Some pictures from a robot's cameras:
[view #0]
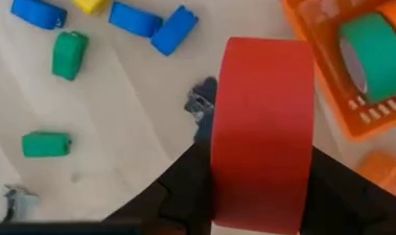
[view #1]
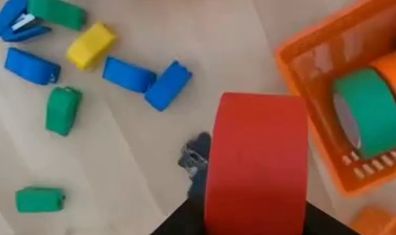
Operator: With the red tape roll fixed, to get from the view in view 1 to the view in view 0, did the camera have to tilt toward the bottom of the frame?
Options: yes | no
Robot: yes
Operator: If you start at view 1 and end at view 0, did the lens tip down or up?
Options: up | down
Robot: down
